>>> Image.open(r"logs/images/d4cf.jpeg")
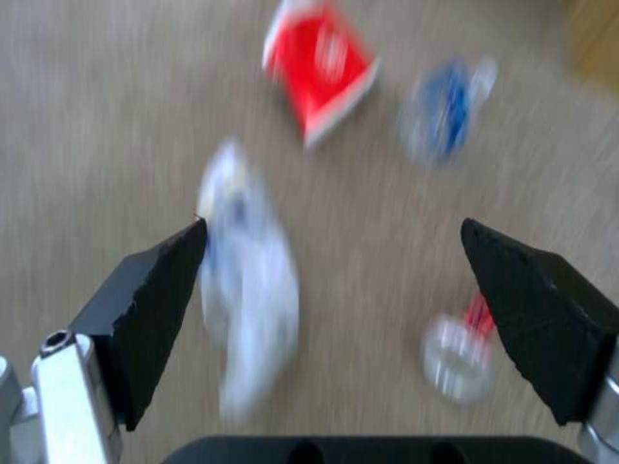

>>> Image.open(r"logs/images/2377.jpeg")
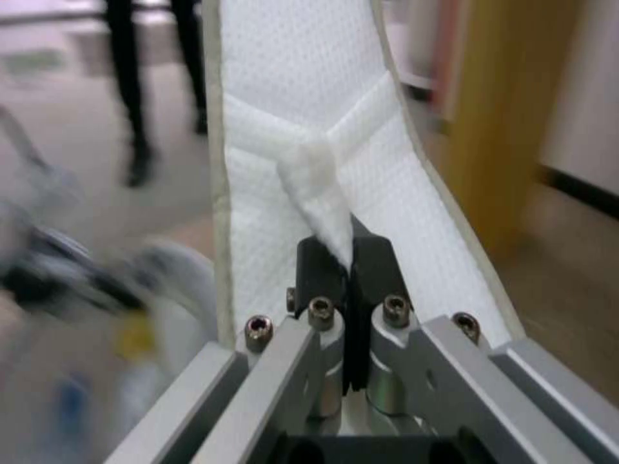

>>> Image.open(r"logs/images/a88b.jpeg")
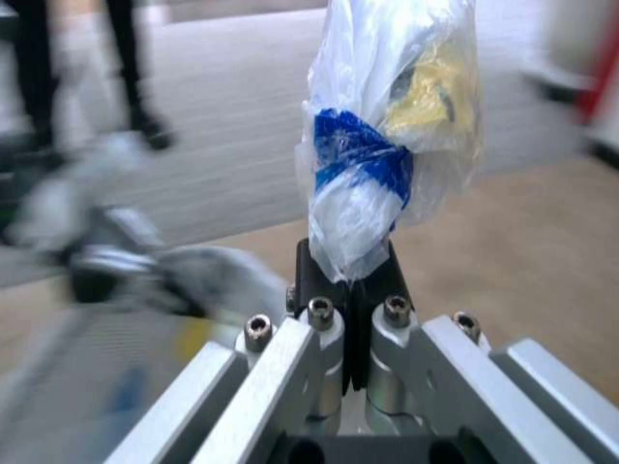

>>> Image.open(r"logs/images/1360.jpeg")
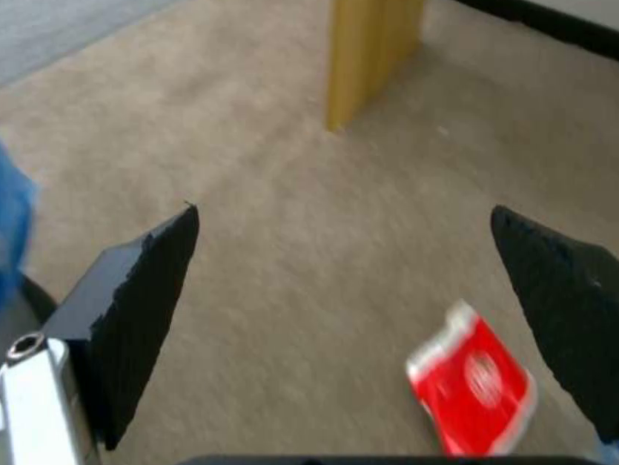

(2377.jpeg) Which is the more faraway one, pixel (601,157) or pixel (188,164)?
pixel (188,164)
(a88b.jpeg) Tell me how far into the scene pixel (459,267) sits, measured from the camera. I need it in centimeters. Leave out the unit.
70.9
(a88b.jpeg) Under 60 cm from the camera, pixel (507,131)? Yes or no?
no
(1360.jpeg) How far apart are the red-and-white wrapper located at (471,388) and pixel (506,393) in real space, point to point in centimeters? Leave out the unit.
4.0
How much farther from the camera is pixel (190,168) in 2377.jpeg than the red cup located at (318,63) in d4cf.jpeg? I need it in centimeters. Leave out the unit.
91.3
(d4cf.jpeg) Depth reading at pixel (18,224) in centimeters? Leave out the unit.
26.4
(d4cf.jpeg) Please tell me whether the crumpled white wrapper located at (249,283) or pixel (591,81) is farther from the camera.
pixel (591,81)
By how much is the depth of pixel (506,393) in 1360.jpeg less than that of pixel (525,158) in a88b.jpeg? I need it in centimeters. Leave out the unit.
63.6
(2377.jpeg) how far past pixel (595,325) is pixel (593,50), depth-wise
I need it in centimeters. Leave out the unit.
21.3
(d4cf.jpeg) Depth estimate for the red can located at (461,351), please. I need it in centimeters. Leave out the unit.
23.9
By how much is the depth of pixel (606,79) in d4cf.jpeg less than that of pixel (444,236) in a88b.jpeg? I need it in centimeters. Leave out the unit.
32.9
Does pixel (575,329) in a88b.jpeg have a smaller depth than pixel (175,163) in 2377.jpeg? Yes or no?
yes
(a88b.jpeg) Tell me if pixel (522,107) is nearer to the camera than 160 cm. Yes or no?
yes
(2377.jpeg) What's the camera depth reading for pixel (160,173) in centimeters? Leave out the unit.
123.9
